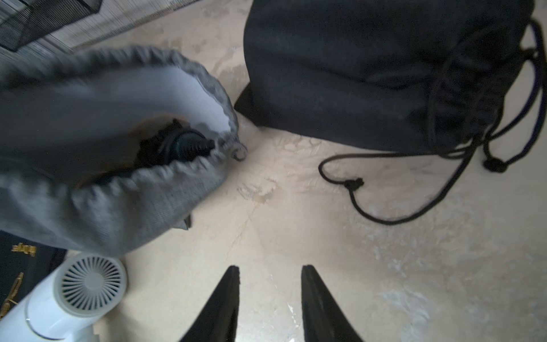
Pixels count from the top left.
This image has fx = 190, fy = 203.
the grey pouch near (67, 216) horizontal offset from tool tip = Left by 110 mm
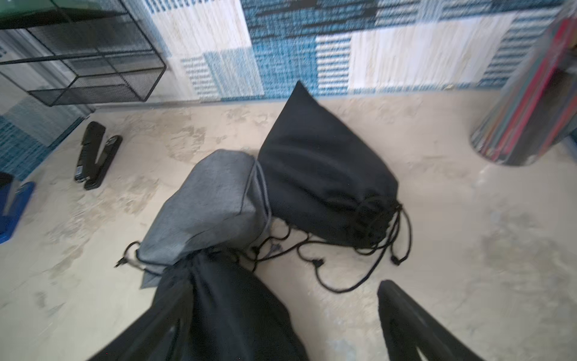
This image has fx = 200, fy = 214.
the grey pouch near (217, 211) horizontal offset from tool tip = Left by 98 mm
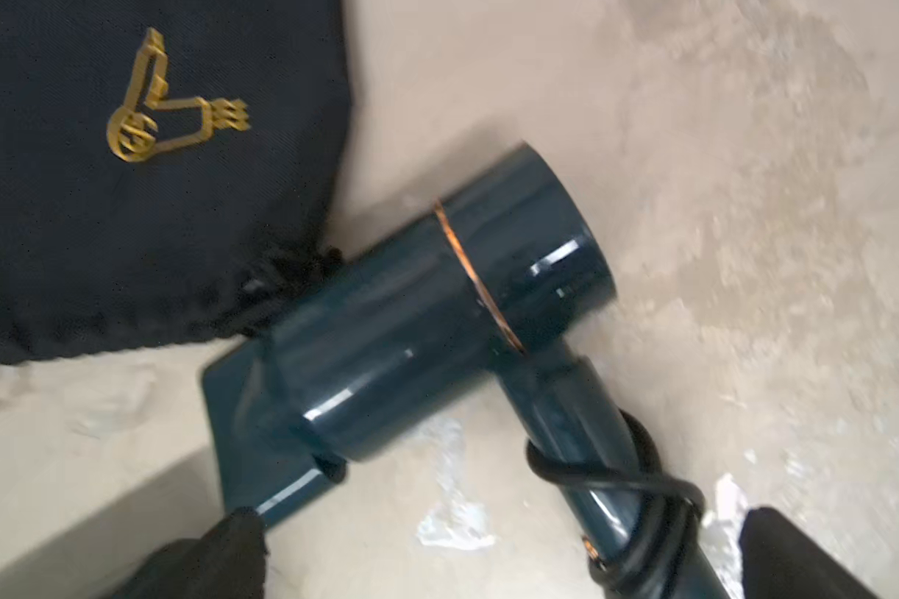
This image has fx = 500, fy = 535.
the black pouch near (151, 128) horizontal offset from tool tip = Left by 185 mm
